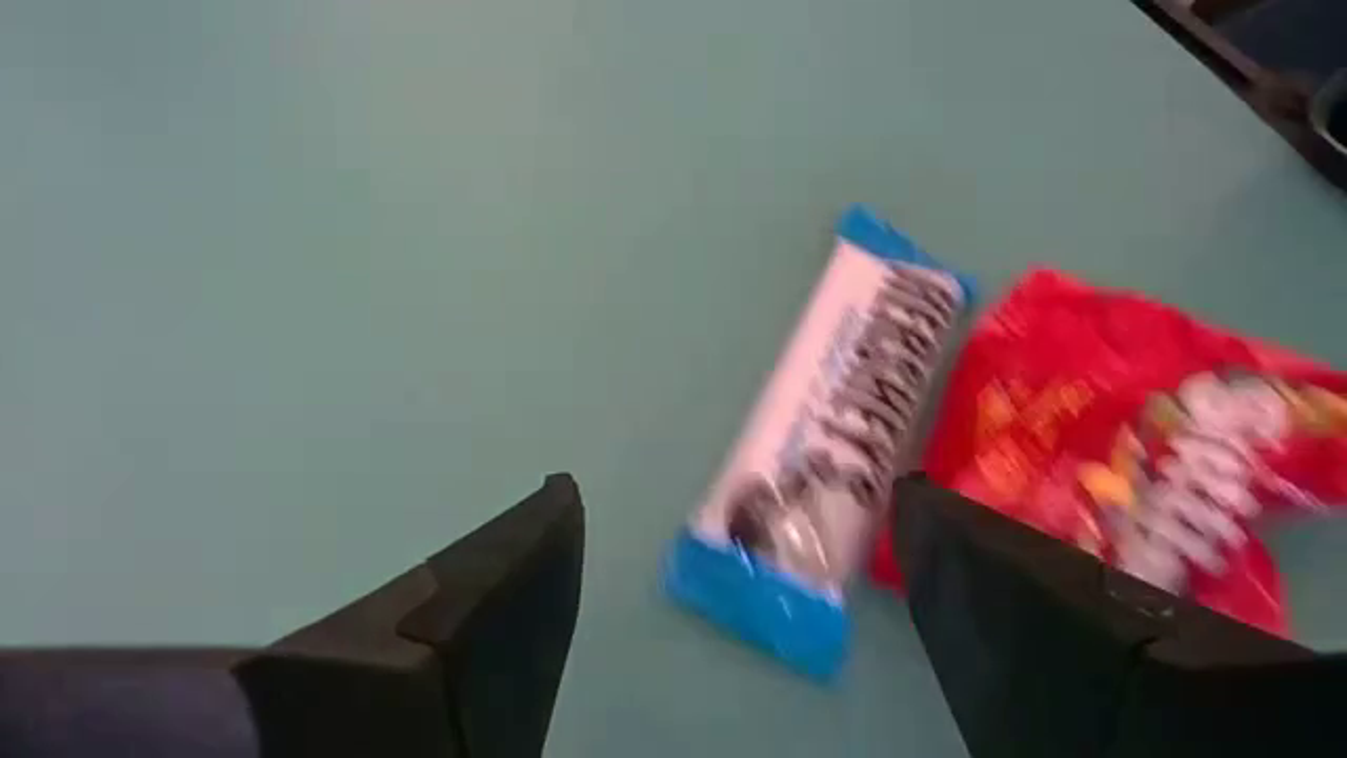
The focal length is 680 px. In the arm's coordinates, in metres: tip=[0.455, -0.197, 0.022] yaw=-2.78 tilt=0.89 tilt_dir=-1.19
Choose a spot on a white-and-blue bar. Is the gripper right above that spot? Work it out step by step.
White-and-blue bar: at (830, 430)
Going straight down, the gripper lands at: (739, 526)
Gap right in the image ~ 0.017 m
Gap up in the image ~ 0.017 m
Image right, in the arm's axes = (cos(yaw), sin(yaw)) = (cos(-2.78), sin(-2.78)) = (-0.935, -0.354)
Image up, in the arm's axes = (-sin(yaw), cos(yaw)) = (0.354, -0.935)
Move = gap right * image right + gap up * image up = 0.017 * (-0.935, -0.354) + 0.017 * (0.354, -0.935) = (-0.010, -0.022) m
Goal = tip + move = (0.455, -0.197) + (-0.010, -0.022) = (0.445, -0.219) m
Distance to move = sqrt((-0.010)**2 + (-0.022)**2) = 0.024 m
Lined up (within 0.02 m)? 0.024 >= 0.02, so no
